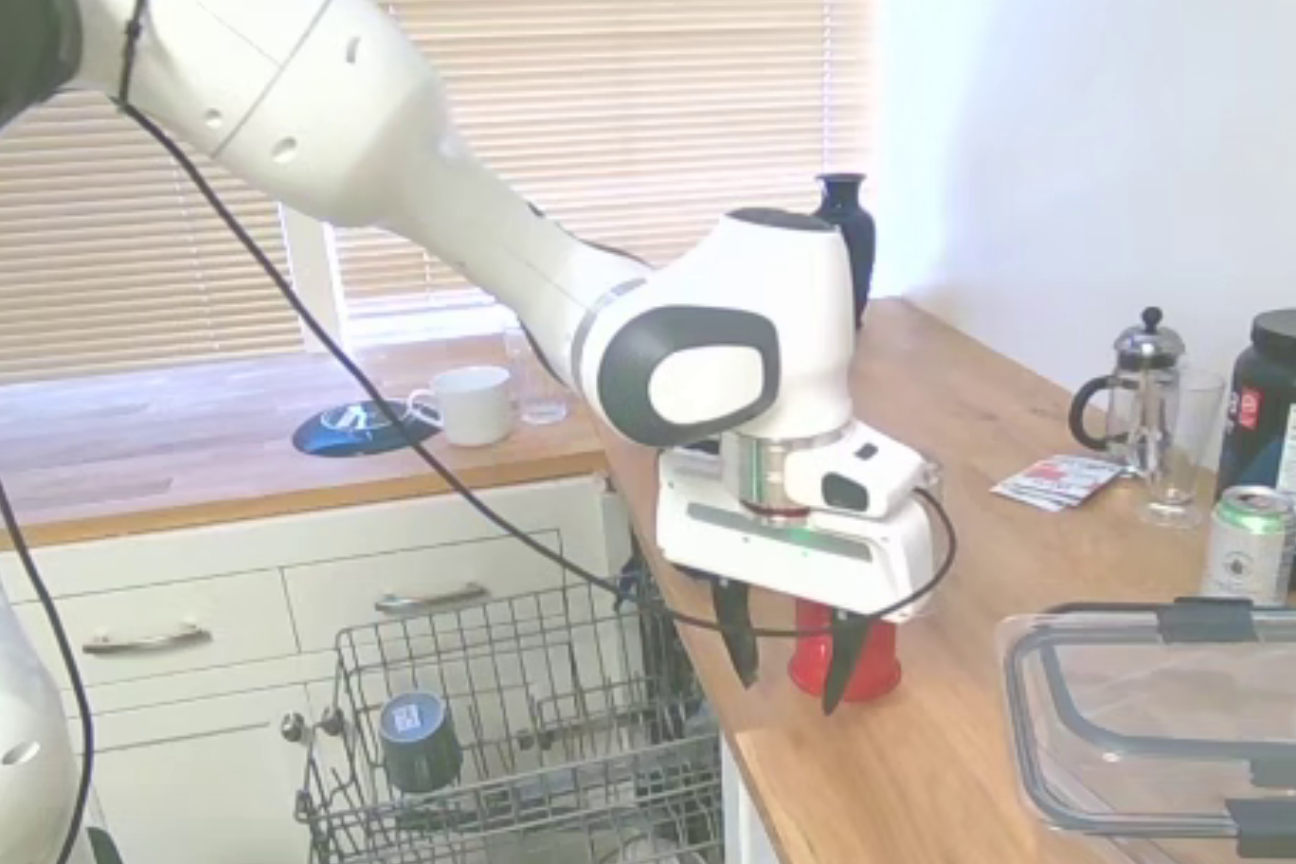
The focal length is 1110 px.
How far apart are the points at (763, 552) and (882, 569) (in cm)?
8.8
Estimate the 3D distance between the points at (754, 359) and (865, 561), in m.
0.160
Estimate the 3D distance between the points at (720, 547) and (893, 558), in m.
0.134
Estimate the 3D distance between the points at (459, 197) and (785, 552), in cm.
30.8
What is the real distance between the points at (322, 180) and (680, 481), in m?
0.332
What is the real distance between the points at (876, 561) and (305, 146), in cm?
41.1
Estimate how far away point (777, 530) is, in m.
0.745
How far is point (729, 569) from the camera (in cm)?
78.0
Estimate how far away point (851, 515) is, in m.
0.694
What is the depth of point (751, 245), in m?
0.642
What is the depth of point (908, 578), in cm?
69.4
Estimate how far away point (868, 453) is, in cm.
70.0
